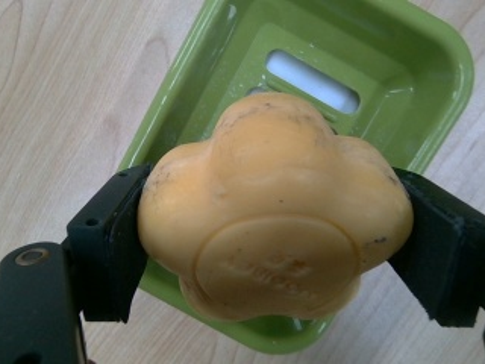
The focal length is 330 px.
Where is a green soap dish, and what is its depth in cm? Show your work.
Pixel: (373, 44)
Edge pixels: (164, 82), (470, 87)
Size in pixels = sqrt((470 - 164)^2 + (87 - 82)^2) = 306 px
True size: about 9.9 cm
Distance from the camera = focal length * true size / size in pixels = 330 * 9.9 / 306 = 10.7 cm
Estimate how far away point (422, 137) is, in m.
0.110
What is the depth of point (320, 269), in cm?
6.4
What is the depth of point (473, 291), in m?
0.061
